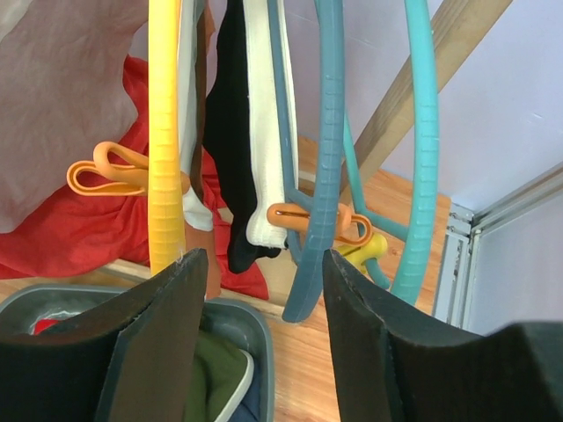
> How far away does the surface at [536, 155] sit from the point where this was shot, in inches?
approx. 22.6 inches
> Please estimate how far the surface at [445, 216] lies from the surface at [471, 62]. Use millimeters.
approx. 313 millimeters
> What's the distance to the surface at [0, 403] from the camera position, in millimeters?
approx. 43 millimeters
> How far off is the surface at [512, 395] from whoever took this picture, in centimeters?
approx. 3.5 centimeters
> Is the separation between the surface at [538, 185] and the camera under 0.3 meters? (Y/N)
N
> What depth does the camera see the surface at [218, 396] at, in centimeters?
approx. 45.8 centimeters
